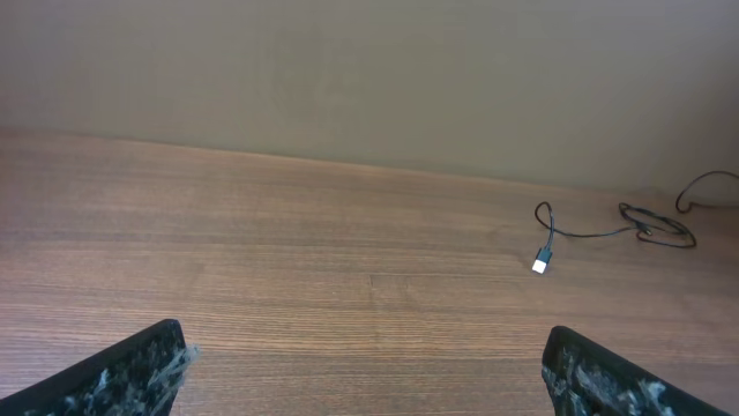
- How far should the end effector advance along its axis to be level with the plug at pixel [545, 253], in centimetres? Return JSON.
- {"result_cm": 31.2}
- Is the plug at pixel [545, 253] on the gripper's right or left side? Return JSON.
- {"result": "right"}
